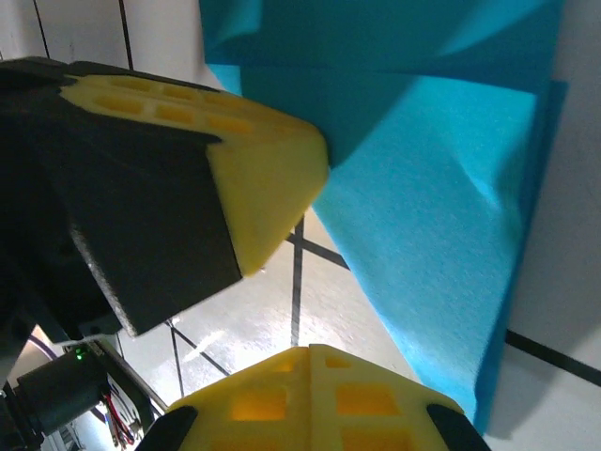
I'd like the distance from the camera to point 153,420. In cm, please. 33
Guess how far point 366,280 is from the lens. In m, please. 0.11
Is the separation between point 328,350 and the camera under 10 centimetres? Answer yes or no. Yes.
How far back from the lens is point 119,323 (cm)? 10
